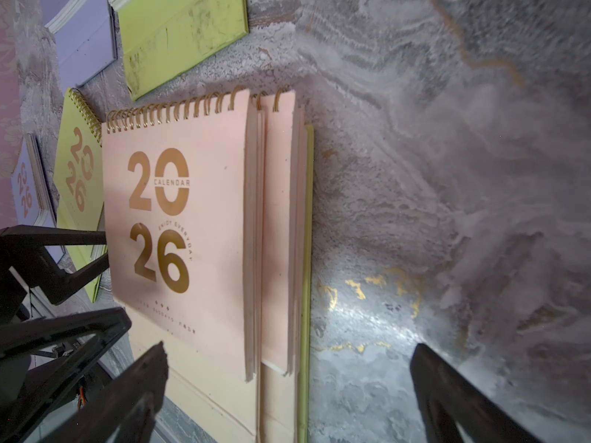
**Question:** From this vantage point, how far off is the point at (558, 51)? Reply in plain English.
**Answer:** Roughly 9.0 cm.

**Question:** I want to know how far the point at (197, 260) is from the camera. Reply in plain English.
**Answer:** 13.5 cm or so.

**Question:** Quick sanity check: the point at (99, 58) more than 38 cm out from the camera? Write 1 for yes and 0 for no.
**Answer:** 0

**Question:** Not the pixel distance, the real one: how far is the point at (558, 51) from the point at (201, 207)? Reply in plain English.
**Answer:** Around 15.5 cm.

